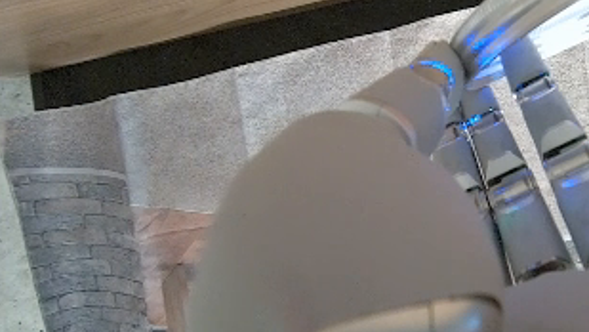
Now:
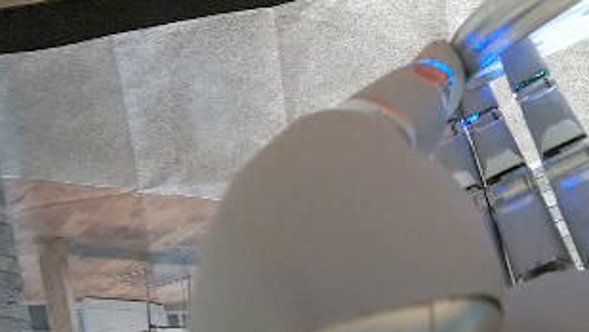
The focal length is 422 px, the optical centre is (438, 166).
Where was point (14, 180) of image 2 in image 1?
[142, 209]
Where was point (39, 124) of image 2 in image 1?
[165, 156]
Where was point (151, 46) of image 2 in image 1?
[269, 77]
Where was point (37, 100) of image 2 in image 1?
[164, 132]
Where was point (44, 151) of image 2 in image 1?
[170, 181]
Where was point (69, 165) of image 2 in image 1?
[192, 193]
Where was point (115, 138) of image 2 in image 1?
[235, 167]
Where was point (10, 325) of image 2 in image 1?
out of view
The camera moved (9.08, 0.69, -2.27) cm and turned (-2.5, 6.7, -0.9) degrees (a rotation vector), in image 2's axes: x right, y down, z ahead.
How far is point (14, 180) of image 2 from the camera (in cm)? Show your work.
Match in image 1: (142, 209)
Lens distortion: small
Corrected for the turn = (142, 209) rotated by (2.5, -6.7, 0.9) degrees = (62, 188)
Disparity in x = 62 - 14 = 48 px
Pixels from centre = 62 - 438 = -376 px
Depth = (focal length · move right - pixels from centre · move ahead) / disparity = (422 · 9.08 - (-376) · (-2.27)) / 48 = (3831.76 - 853.52) / 48 = 2978.24 / 48 = 62.0 cm
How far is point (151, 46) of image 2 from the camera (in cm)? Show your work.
Match in image 1: (269, 77)
Lens distortion: small, but non-square pixels can throw off triangulation
Depth by eye ≈ 55.5 cm
